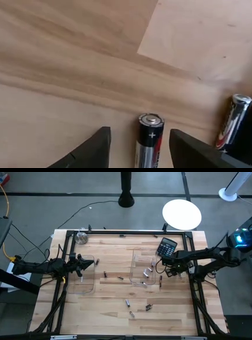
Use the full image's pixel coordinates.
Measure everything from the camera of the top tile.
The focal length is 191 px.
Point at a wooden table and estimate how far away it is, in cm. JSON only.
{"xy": [20, 86], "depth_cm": 8.4}
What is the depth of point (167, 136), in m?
0.124
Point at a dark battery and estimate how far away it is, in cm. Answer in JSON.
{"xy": [148, 152], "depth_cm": 10.8}
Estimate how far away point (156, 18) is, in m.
0.088
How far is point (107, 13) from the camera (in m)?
0.081
